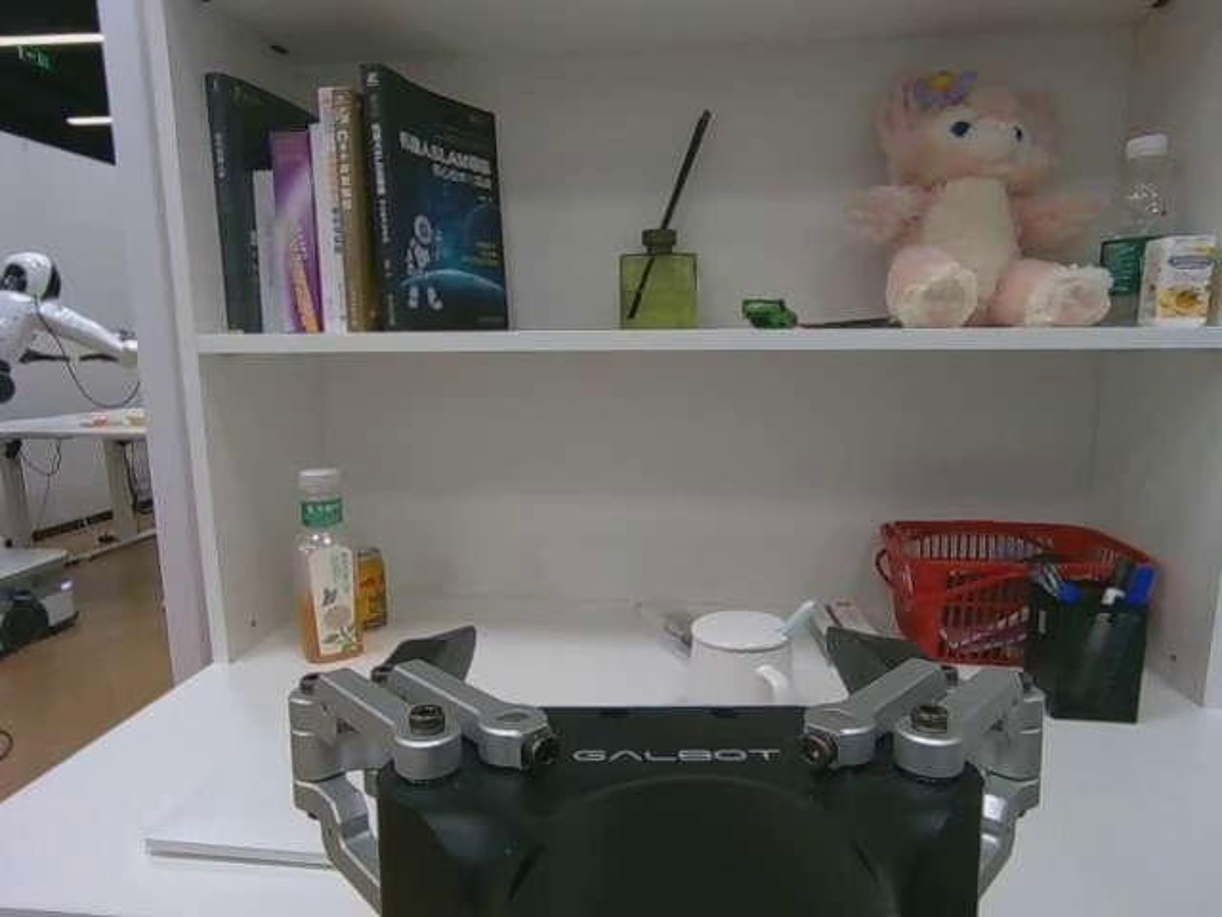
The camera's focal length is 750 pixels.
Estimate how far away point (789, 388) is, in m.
0.912
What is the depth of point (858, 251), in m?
0.876
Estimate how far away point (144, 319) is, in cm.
82.1
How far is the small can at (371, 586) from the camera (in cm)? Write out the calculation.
Physical size ≈ 9.4 cm
Edge pixels: (371, 547), (371, 627)
Apparent size = 627 - 547 = 80 px
Depth = focal length × physical size / apparent size = 750 × 9.4 / 80 = 88.1 cm
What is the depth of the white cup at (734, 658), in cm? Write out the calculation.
Physical size ≈ 8.1 cm
Edge pixels: (692, 658), (791, 658)
Apparent size = 791 - 692 = 99 px
Depth = focal length × physical size / apparent size = 750 × 8.1 / 99 = 61.4 cm
